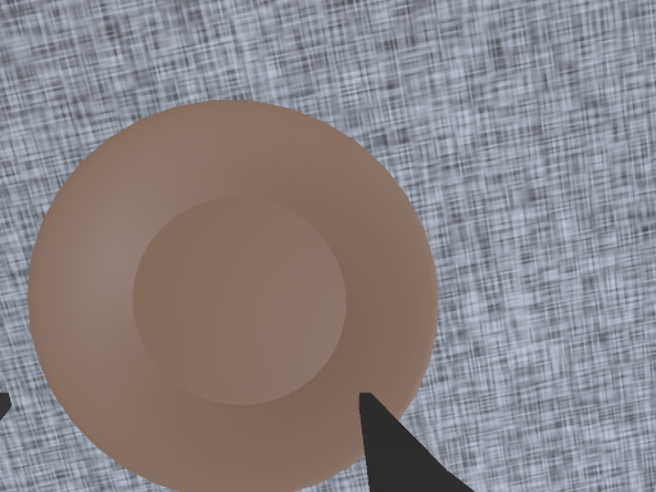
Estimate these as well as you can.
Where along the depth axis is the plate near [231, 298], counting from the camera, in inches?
7.6

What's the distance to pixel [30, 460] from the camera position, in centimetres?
19.8

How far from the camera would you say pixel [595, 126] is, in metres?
0.201

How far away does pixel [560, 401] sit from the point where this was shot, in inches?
8.4

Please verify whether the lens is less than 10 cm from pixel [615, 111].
nope

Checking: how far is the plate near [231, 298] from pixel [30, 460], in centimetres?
12.0

